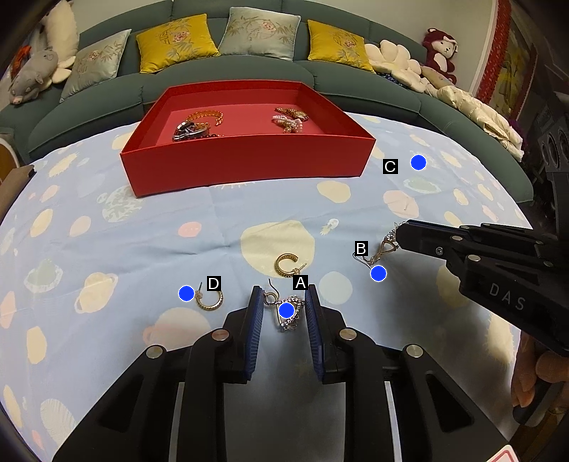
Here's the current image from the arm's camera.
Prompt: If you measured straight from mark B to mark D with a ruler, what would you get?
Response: 0.138 m.

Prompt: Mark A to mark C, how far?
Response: 0.316 m.

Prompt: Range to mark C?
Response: 0.294 m.

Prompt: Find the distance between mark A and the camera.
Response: 0.131 m.

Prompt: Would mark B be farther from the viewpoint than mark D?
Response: Yes.

